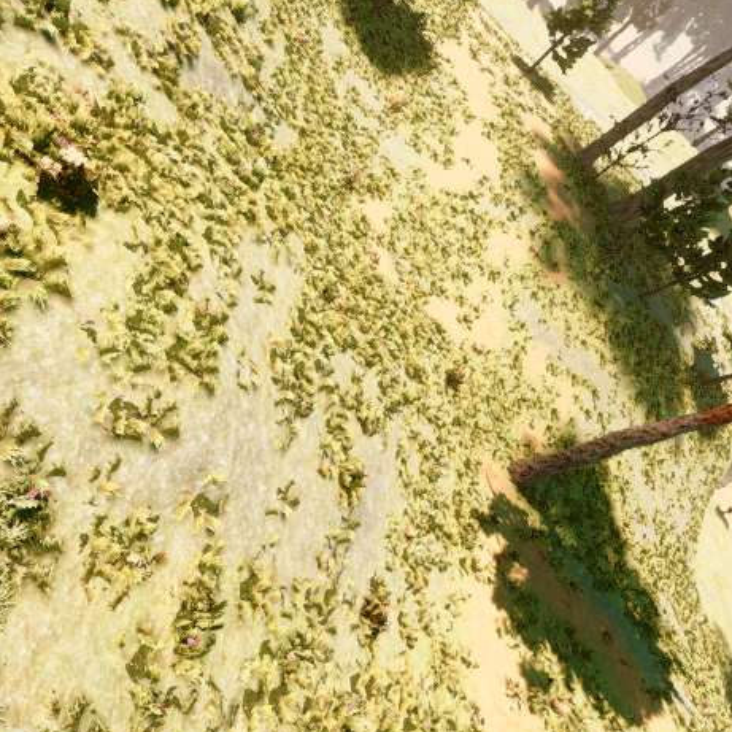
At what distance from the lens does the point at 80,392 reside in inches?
212

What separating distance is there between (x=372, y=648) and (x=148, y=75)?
11195 millimetres

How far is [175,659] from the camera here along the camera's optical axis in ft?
19.5

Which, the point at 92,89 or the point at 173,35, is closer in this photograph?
the point at 92,89

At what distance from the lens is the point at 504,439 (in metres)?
18.0

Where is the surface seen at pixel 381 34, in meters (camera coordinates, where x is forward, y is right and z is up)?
(21.46, 0.67, 14.35)

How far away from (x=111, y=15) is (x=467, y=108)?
711 inches

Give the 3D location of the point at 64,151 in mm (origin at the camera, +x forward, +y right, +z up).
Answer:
(5306, -3247, 2309)

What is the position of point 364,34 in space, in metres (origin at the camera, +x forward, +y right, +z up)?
(20.66, -0.08, 13.83)

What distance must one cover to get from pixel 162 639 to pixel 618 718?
499 inches

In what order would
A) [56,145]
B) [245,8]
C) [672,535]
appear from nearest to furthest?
1. [56,145]
2. [245,8]
3. [672,535]

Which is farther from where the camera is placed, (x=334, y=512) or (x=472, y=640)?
(x=472, y=640)

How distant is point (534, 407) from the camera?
19.4 m

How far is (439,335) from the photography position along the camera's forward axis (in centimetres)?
1729

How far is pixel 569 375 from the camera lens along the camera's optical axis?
20.6 m

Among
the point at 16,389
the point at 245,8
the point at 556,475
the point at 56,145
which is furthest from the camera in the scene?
the point at 556,475

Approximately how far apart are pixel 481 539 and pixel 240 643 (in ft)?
31.6

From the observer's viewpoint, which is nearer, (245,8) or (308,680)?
(308,680)

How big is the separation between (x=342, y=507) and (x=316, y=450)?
1.37 m

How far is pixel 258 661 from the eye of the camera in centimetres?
714

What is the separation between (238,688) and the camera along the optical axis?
679 centimetres

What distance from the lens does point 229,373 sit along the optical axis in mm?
7307

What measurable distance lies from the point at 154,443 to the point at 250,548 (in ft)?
8.04
